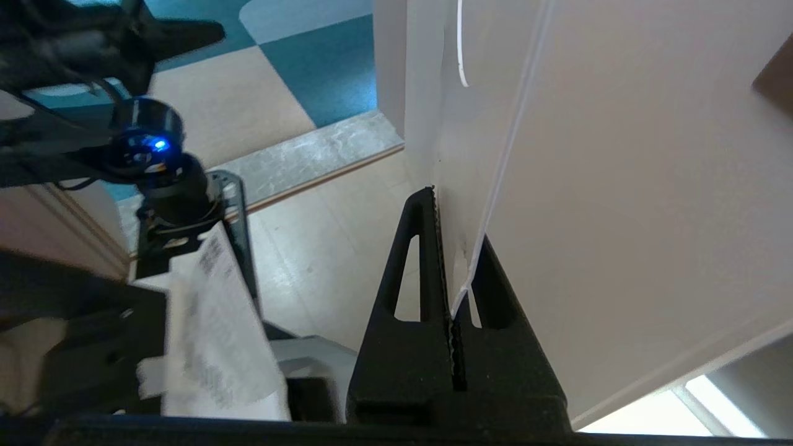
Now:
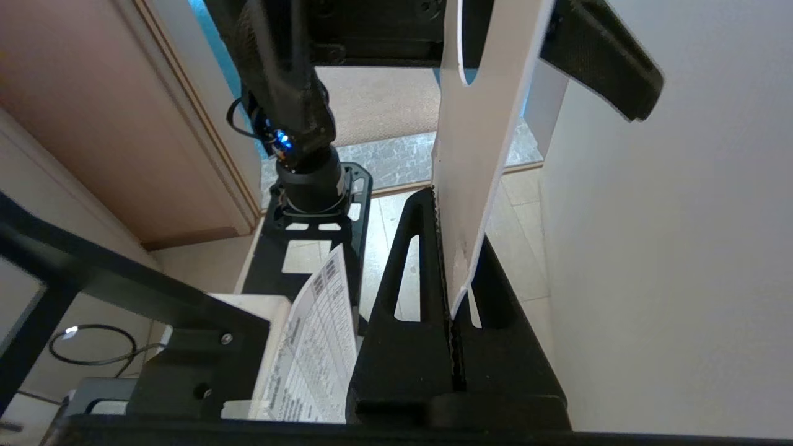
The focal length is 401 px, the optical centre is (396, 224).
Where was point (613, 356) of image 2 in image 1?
hidden
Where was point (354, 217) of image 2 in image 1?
[232, 220]
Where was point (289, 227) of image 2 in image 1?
[166, 245]
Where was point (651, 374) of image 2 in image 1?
[519, 283]
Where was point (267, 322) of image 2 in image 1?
[163, 293]
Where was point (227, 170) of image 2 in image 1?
[77, 218]
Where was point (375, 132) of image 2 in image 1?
[238, 149]
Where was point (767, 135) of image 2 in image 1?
[536, 71]
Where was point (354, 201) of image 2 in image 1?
[229, 205]
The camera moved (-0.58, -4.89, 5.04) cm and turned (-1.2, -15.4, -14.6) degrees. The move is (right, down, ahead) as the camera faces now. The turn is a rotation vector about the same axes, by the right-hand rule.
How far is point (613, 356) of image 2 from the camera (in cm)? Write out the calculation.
Match in image 1: hidden, so can't triangulate
Depth by eye ≈ 64.1 cm
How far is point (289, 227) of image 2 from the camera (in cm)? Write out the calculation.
Match in image 1: (166, 245)
Lens distortion: small
Corrected for the turn = (166, 245) rotated by (1.2, 15.4, 14.6) degrees = (295, 195)
Shift in y = 195 - 227 = -32 px
Pixels from centre = 195 - 224 = -29 px
Depth = (focal length · move down - pixels from centre · move ahead) / shift = (401 · (-4.89) - (-29) · 5.04) / (-32) = (-1960.89 - (-146.16)) / (-32) = -1814.73 / (-32) = 56.7 cm
